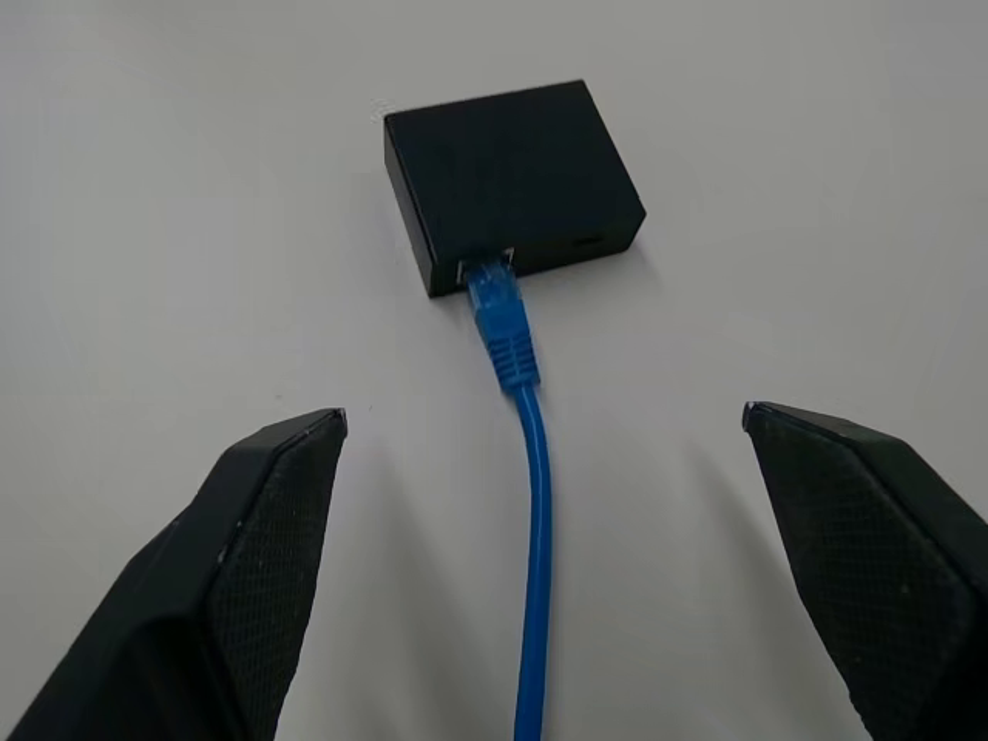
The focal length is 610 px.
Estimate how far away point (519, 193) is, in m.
0.145
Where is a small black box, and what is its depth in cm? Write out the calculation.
Location: (516, 176)
Edge pixels: (493, 97), (535, 271)
Size in pixels = √((535 - 493)² + (271 - 97)²) = 179 px
Physical size ≈ 4.6 cm
Depth = focal length · physical size / size in pixels = 610 · 4.6 / 179 = 15.7 cm
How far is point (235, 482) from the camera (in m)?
0.070
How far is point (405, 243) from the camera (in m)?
0.158
